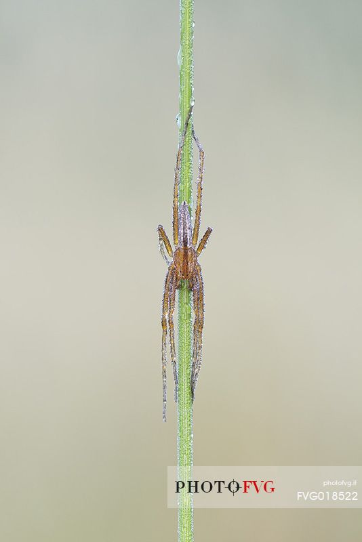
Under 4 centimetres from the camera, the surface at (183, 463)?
no
